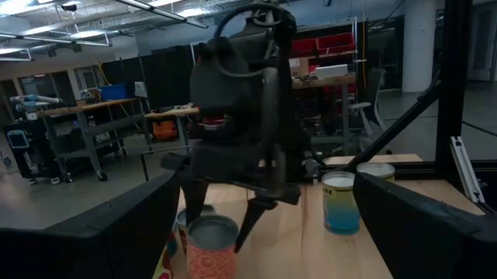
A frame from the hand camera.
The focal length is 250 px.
Align with the can located at [342, 216]: left or right?
Answer:
Relative to the end effector, the can located at [342, 216] falls on the right.
With 15 cm more along my pointing direction, would I still be short of the can located at [342, 216]? Yes or no?
Answer:
yes
Compute the up-down displacement of the can located at [342, 216] from the gripper's pointing axis in the gripper's frame. No need to be exact.
Answer:
In the wrist camera image, the vertical offset of the can located at [342, 216] from the gripper's pointing line is 22 cm down.
